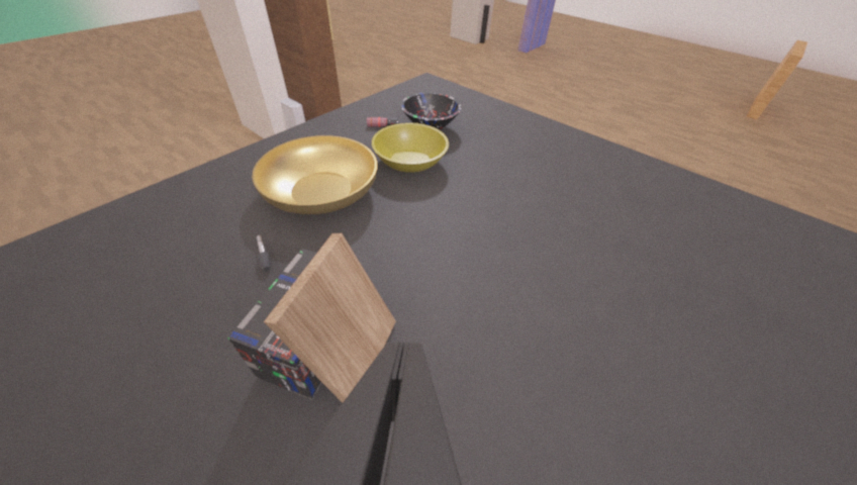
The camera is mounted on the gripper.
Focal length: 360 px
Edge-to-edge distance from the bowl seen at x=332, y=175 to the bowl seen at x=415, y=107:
4.2 inches
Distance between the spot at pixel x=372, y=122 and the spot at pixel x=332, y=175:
5.7 inches
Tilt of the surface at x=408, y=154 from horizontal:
1 degree
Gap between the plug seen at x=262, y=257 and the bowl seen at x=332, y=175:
1.4 inches
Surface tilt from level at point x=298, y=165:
30 degrees
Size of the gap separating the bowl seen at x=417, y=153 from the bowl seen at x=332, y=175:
0.3 inches
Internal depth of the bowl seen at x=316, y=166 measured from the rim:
1.4 inches
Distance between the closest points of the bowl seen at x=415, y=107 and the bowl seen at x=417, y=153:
0.3 inches
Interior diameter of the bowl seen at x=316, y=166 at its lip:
5.7 inches
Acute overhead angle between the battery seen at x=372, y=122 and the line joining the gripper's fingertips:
3 degrees
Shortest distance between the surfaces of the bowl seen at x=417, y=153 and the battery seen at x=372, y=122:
2.1 inches
